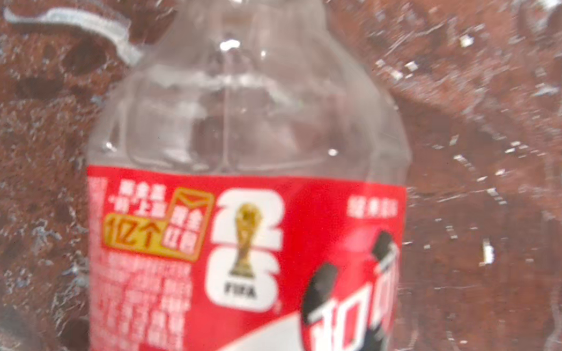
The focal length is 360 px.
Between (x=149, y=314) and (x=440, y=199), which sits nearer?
(x=149, y=314)

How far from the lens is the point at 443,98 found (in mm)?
218

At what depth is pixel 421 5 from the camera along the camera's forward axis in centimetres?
21.5

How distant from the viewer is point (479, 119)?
229 mm

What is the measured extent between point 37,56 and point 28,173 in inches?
1.70

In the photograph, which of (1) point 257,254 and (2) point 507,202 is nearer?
(1) point 257,254

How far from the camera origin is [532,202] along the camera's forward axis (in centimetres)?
24.3

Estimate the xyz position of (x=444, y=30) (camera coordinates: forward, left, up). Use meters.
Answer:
(0.221, -0.087, 0.074)

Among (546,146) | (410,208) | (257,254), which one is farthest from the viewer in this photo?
(546,146)

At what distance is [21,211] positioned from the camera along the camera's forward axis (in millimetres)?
124

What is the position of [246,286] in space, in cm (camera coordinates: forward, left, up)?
(5.3, 0.5, -1.5)

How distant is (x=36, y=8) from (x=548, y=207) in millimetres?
293

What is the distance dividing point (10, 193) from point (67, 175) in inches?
0.84

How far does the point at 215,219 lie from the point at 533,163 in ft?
0.82

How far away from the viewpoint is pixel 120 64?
0.14 meters

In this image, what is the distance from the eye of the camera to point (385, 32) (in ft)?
0.67

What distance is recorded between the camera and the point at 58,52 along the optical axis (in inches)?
5.29
